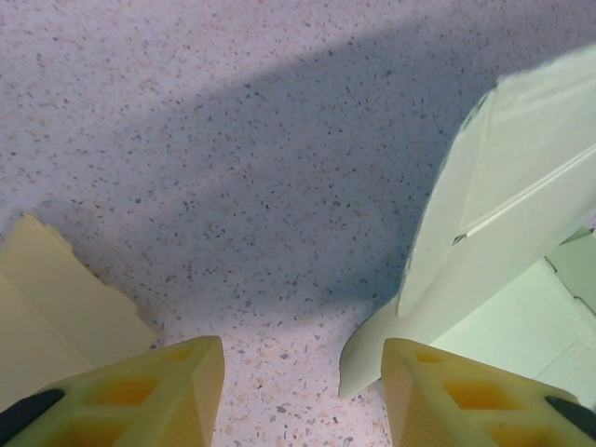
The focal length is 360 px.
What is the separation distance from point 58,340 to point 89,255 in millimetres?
46

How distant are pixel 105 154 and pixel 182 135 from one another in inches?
1.90

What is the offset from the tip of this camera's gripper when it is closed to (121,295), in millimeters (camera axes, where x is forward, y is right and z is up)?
(81, -86, -1)

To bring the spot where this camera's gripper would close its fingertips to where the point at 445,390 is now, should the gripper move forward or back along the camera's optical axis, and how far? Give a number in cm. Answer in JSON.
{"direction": "back", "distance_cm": 2.8}

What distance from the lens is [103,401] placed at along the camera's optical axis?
6.5 cm

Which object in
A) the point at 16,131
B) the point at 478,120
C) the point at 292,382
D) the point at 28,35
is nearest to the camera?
the point at 478,120

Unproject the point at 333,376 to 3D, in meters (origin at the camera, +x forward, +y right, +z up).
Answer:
(0.198, 0.020, -0.084)

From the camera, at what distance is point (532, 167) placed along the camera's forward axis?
0.088 meters

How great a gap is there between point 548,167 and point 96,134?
9.36 inches

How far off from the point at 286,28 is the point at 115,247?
0.668 ft

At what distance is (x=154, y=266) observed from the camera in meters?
0.205

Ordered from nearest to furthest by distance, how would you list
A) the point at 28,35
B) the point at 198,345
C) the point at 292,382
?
the point at 198,345, the point at 292,382, the point at 28,35

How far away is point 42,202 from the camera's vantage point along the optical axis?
0.208 meters

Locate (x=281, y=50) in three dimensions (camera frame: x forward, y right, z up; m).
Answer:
(0.271, -0.012, 0.129)

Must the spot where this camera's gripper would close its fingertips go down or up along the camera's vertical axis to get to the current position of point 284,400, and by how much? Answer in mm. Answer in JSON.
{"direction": "down", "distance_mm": 60}

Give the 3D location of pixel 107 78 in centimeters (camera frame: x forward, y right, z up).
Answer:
(24.2, -12.8, 9.7)

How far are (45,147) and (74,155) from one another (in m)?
0.019

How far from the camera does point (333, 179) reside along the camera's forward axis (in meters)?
0.240

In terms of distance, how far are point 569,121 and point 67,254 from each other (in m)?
0.206

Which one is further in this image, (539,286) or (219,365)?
(539,286)

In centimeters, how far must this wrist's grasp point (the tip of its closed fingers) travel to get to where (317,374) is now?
11.6

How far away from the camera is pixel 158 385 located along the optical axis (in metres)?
0.068

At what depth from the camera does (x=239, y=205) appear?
0.737 ft

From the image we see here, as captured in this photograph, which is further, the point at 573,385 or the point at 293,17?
the point at 293,17

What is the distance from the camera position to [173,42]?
26.0 cm

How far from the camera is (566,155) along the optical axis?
98mm

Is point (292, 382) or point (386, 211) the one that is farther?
point (386, 211)
